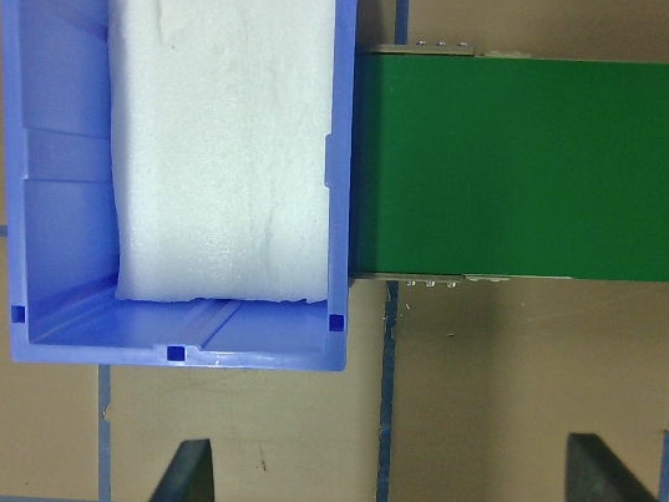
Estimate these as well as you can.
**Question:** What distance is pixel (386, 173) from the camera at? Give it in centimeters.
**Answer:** 40.0

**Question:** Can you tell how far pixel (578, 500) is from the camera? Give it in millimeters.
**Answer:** 138

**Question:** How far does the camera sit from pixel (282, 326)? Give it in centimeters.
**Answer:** 40.1

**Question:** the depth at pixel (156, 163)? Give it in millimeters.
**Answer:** 438

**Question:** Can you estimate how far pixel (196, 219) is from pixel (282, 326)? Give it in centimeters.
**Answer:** 11.1

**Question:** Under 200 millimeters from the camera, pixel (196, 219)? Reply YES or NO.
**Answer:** NO

